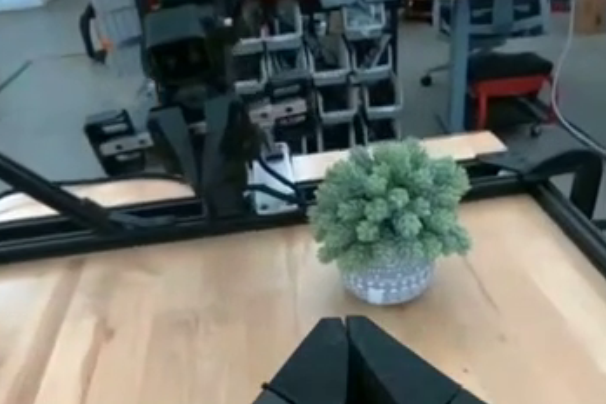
Let's figure out how wide the plant near (390, 194) is. A rough figure will do.
13 cm.

